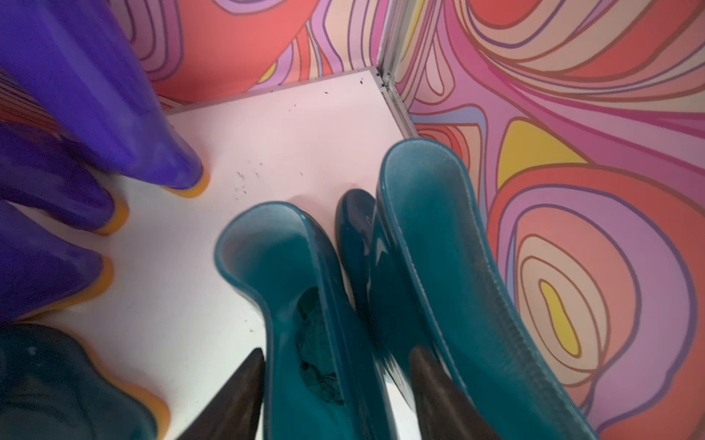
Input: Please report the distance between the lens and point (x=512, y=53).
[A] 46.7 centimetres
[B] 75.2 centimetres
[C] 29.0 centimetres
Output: C
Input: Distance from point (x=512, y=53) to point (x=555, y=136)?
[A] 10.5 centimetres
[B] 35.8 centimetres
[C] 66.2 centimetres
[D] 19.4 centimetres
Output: A
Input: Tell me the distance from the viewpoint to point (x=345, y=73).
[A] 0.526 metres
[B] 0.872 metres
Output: A
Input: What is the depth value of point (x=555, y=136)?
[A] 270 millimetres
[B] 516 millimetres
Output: A
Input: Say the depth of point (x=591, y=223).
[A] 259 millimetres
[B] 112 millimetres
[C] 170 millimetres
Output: A
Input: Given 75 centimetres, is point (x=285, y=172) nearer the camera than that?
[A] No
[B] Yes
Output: B
